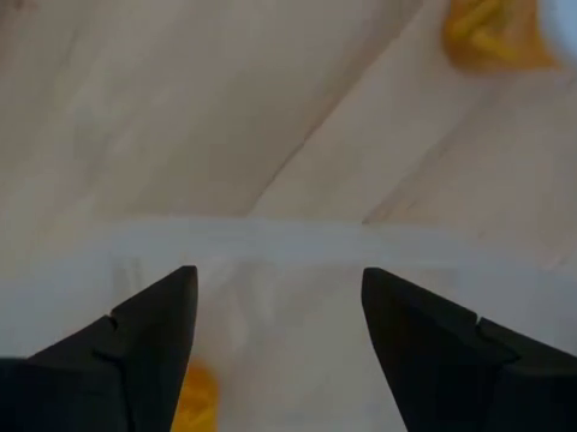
### Distance and direction, both horizontal and vertical, from the gripper's aim to the orange bottle at pixel column 201, row 394 (centimeters)? Format: JSON Use signs: + is right and down.
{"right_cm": -3.5, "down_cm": 10.0}

### Project the fingertip-to-orange bottle at pixel column 201, row 394 vector onto the approach axis: how long is it (centimeters)? Format: JSON
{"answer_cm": 6.3}

